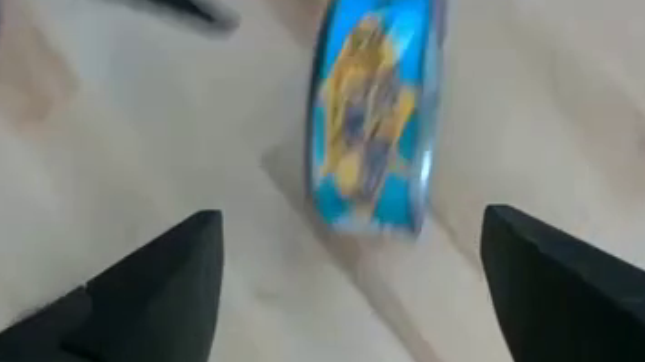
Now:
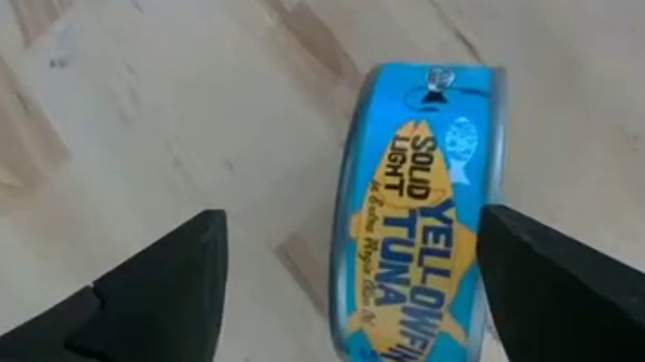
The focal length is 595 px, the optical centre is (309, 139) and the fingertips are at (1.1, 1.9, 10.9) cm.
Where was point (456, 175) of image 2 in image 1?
[398, 55]
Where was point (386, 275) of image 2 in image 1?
[348, 130]
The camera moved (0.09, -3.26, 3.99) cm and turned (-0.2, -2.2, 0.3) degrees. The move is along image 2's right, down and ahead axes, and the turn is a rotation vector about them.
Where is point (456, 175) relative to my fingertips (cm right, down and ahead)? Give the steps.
Match in image 1: (398, 55)
Lens distortion: small
Corrected for the turn = (398, 55) rotated by (0.2, 2.2, -0.3) degrees = (421, 52)
Shift in y = 52 − 175 = -123 px
Pixels from centre = 52 − 139 = -87 px
Depth = (focal length × move down − pixels from centre × move ahead) ÷ shift = (595 × (-3.26) − (-87) × 3.99) ÷ (-123) = (-1939.7 − (-347.13)) ÷ (-123) = -1592.57 ÷ (-123) = 12.9 cm
Right of the camera = (x − centre x) × depth ÷ focal length = (456 − 309) × 12.9 ÷ 595 = 3.2 cm
Down from the camera = (y − centre y) × depth ÷ focal length = (175 − 139) × 12.9 ÷ 595 = 0.8 cm
Offset = (right, down, depth) − fingertips = (3.2, 0.8, 12.9) − (1.1, 1.9, 10.9) = (2.1, -1.1, 2.0) cm
Between the fingers? no
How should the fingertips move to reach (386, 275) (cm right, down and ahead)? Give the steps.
Match in image 1: (348, 130)
Lens distortion: small
Corrected for the turn = (348, 130) rotated by (0.2, 2.2, -0.3) degrees = (371, 128)
Shift in y = 128 − 275 = -147 px
Pixels from centre = 128 − 139 = -11 px
Depth = (focal length × move down − pixels from centre × move ahead) ÷ shift = (595 × (-3.26) − (-11) × 3.99) ÷ (-147) = (-1939.7 − (-43.89)) ÷ (-147) = -1895.81 ÷ (-147) = 12.9 cm
Right of the camera = (x − centre x) × depth ÷ focal length = (386 − 309) × 12.9 ÷ 595 = 1.7 cm
Down from the camera = (y − centre y) × depth ÷ focal length = (275 − 139) × 12.9 ÷ 595 = 2.9 cm
Offset = (right, down, depth) − fingertips = (1.7, 2.9, 12.9) − (1.1, 1.9, 10.9) = (0.6, 1.0, 2.0) cm
Between the fingers? maybe
